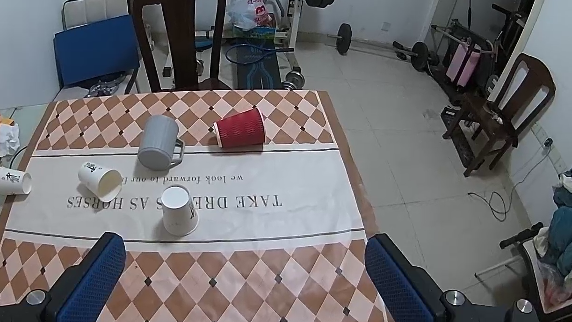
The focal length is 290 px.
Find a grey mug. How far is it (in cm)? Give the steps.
Position in the image: (159, 142)
Endpoints: (156, 170), (170, 117)
Size in pixels = √((170 - 156)² + (170 - 117)²) = 55 px
Physical size ≈ 12.1 cm
Depth = focal length × physical size / size in pixels = 290 × 12.1 / 55 = 63.8 cm
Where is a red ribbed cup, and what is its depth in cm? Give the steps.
Position in the image: (240, 129)
Endpoints: (214, 132), (263, 125)
Size in pixels = √((263 - 214)² + (132 - 125)²) = 49 px
Physical size ≈ 11.0 cm
Depth = focal length × physical size / size in pixels = 290 × 11.0 / 49 = 65.1 cm
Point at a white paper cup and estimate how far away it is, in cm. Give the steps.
Position in the image: (180, 214)
Endpoints: (162, 212), (194, 208)
Size in pixels = √((194 - 162)² + (212 - 208)²) = 32 px
Physical size ≈ 5.8 cm
Depth = focal length × physical size / size in pixels = 290 × 5.8 / 32 = 52.6 cm
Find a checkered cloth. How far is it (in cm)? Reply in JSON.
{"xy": [235, 306], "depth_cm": 45.1}
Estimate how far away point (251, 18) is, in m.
1.981
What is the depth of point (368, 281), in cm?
48.3
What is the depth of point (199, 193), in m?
0.601
